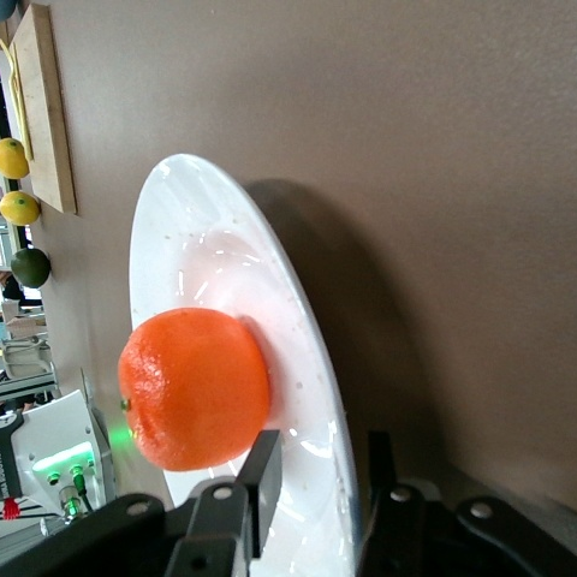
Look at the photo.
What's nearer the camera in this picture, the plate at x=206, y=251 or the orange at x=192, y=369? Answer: The orange is nearer.
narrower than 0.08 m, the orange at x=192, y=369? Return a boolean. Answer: true
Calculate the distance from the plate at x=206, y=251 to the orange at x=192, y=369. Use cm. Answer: approx 6.8 cm
